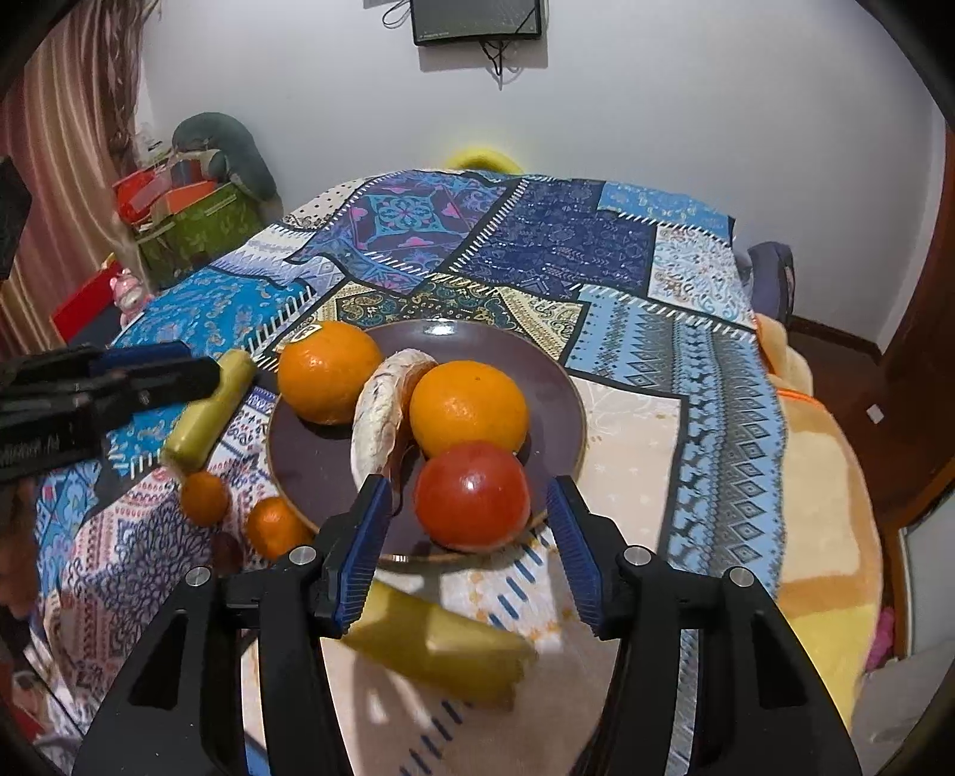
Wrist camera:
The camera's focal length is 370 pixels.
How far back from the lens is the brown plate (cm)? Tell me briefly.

20.1 cm.

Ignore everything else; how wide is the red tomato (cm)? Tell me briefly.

The red tomato: about 4.7 cm.

